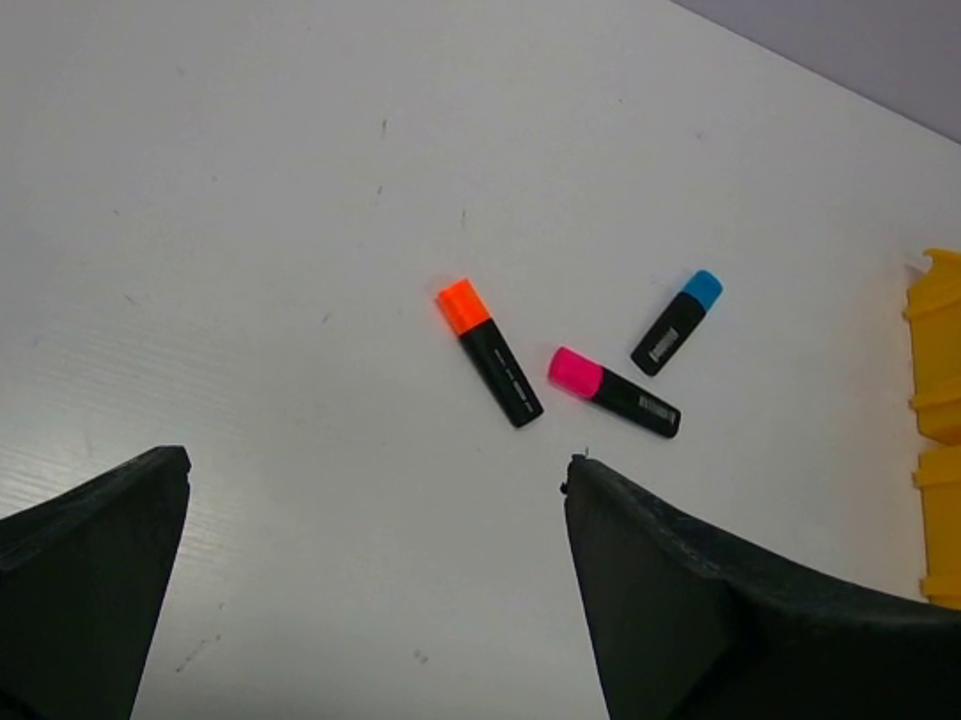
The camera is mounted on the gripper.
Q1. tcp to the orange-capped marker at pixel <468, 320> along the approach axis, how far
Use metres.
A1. 0.24

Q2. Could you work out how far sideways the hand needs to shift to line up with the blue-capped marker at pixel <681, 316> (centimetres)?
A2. right: 21

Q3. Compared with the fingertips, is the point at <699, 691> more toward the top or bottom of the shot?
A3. bottom

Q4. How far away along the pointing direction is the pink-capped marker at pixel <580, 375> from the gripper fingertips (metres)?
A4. 0.23

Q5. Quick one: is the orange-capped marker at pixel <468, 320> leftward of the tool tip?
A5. no

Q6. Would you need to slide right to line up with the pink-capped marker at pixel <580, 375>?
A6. yes

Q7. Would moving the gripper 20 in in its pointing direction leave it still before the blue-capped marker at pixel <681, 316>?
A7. no

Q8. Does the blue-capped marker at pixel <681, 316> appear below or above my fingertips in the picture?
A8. above

